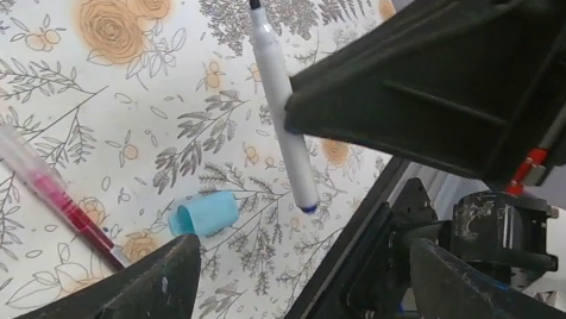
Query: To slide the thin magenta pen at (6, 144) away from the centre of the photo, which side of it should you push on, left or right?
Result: right
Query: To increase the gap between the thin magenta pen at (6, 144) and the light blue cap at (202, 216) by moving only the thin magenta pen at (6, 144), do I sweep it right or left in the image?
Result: left
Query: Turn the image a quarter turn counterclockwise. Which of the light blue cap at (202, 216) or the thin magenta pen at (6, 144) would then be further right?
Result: the light blue cap
